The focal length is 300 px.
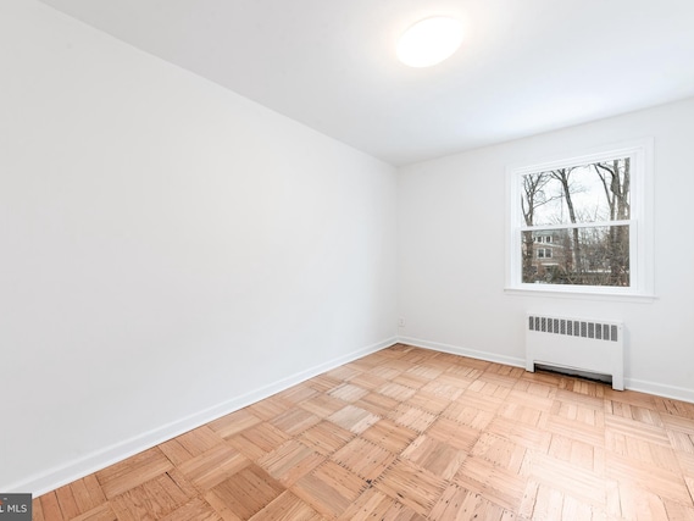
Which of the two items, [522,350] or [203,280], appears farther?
[522,350]

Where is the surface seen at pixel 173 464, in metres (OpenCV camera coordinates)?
(-1.05, 1.23, 1.80)

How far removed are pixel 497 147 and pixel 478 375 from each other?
2569 millimetres

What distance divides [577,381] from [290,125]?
375cm

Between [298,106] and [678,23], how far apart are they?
249 cm

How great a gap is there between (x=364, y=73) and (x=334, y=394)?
2630 millimetres

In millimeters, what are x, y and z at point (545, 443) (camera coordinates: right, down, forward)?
(1306, 1205, 2047)

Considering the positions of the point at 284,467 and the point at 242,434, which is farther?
the point at 242,434

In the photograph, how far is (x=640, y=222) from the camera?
2.85m

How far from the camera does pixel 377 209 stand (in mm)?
4077

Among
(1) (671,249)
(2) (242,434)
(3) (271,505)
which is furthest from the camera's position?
(1) (671,249)

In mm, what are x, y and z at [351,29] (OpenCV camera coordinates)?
(24, -1360, 1789)

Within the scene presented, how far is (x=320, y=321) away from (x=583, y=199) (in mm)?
3020

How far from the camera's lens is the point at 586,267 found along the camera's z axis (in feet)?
10.5

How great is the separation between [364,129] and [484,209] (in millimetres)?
1722

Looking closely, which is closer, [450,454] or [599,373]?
[450,454]

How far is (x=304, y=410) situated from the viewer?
245 centimetres

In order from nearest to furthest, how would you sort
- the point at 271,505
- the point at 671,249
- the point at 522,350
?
the point at 271,505 → the point at 671,249 → the point at 522,350

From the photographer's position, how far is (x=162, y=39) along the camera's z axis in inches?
72.2

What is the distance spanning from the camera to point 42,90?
1.56m

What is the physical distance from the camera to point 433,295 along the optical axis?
4079 mm

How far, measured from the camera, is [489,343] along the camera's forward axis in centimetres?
365

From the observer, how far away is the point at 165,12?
1.63m
